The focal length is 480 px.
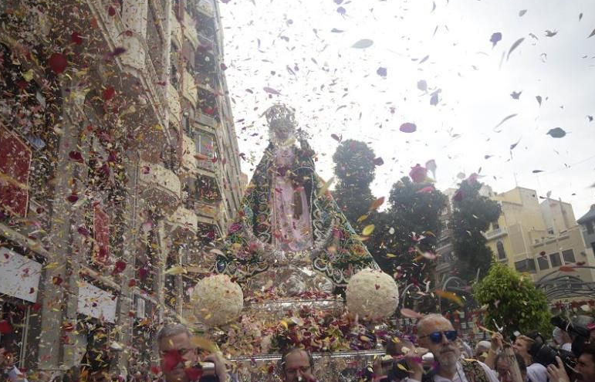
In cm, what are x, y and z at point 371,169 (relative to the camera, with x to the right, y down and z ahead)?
(421, -121, 2741)

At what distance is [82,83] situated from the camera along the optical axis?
1031cm

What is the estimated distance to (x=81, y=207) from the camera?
32.0ft

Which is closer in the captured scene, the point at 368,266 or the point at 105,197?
the point at 368,266

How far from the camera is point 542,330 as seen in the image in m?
23.9

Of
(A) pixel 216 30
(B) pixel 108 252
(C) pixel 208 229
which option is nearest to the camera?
(B) pixel 108 252

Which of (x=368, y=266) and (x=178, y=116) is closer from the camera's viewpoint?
(x=368, y=266)

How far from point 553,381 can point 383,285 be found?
235cm

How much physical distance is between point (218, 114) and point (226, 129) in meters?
5.39

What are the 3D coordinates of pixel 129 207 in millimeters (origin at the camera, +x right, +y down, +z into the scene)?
(-4779, 462, 13296)

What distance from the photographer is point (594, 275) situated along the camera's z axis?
3867cm

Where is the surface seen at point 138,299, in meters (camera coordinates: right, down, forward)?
(-4.98, 3.38, 14.54)

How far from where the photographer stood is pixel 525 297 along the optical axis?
24.2 metres

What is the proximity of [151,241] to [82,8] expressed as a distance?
8.98 m

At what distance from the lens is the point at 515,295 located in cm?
2425

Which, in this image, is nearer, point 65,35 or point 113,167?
point 65,35

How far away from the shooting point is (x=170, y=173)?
15345 mm

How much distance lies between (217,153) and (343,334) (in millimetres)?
20937

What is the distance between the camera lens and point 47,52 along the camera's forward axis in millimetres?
9000

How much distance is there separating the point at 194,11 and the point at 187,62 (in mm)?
3787

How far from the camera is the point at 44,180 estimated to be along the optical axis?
9.16 m

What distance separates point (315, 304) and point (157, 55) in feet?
38.3

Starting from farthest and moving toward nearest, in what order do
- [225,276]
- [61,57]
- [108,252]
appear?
[108,252], [61,57], [225,276]
